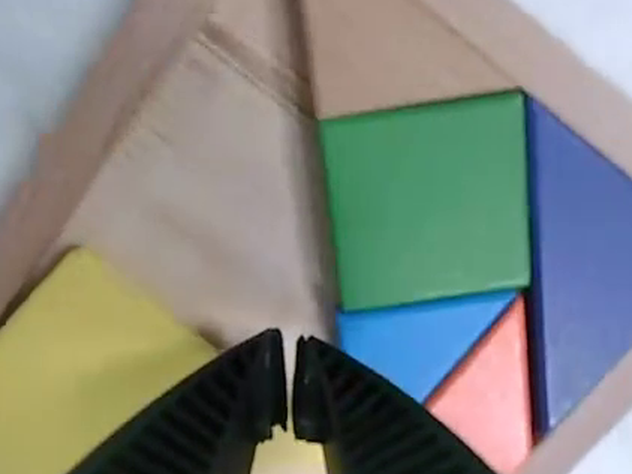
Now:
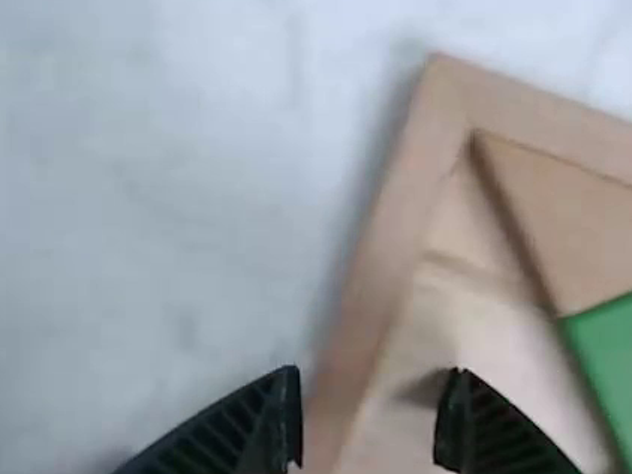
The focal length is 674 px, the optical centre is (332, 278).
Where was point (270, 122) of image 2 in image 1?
out of view
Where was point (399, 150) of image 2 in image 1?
out of view
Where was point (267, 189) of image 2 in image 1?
out of view
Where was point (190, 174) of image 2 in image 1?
out of view
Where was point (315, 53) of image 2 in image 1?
out of view
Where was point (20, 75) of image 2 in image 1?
out of view
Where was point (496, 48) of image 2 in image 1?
out of view
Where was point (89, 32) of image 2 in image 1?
out of view
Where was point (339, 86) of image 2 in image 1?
out of view
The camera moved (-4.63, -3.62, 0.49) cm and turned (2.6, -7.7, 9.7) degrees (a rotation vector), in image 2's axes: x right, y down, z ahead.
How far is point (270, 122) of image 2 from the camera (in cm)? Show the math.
Same point in image 1: out of view, so can't triangulate
Depth ≈ 11.7 cm
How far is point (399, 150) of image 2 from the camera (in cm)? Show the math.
Same point in image 1: out of view, so can't triangulate
Depth ≈ 11.3 cm
